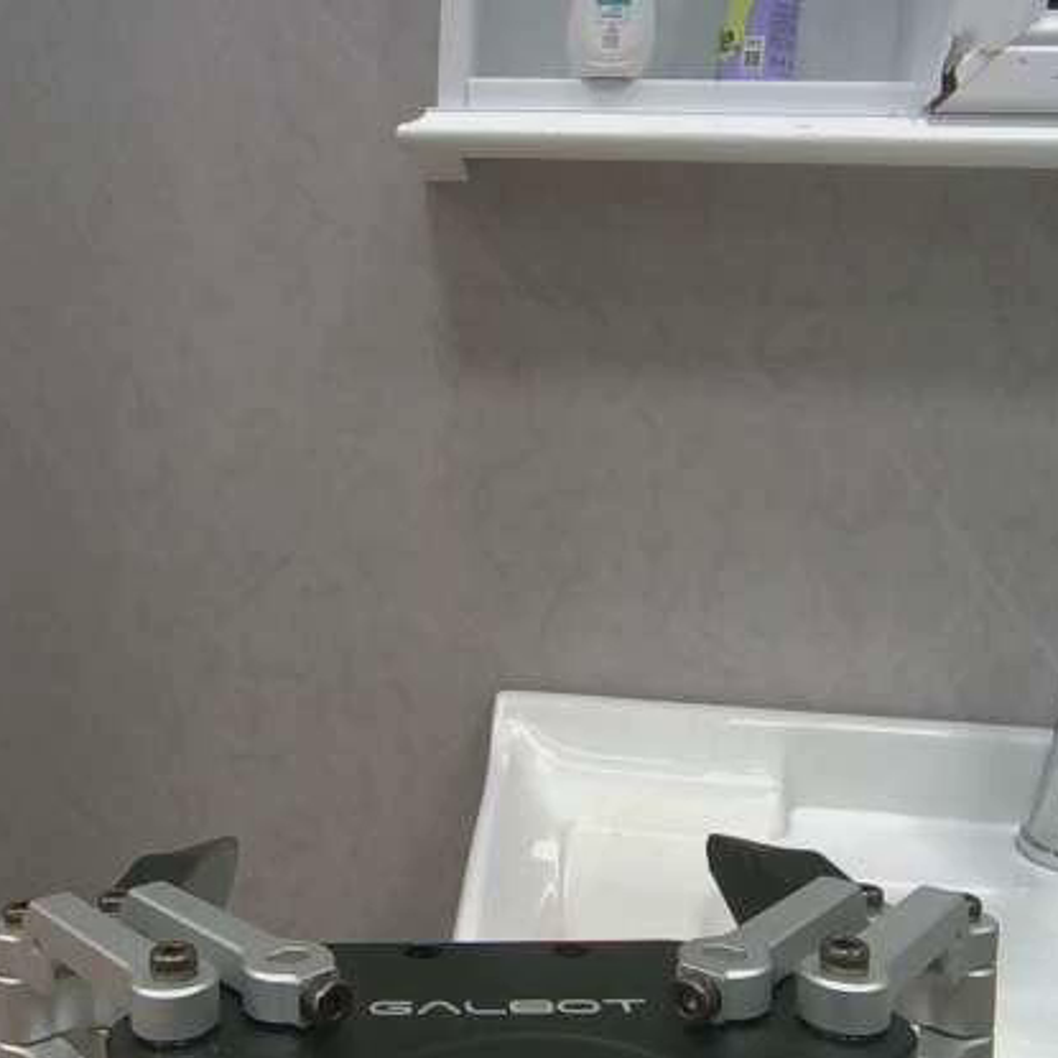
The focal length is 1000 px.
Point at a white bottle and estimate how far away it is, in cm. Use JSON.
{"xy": [625, 44], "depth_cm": 56.4}
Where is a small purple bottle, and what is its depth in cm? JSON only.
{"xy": [766, 44], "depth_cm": 57.8}
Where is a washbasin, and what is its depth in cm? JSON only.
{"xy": [608, 791], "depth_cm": 70.6}
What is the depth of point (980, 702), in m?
0.726
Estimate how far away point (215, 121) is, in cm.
68.2
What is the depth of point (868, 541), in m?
0.706
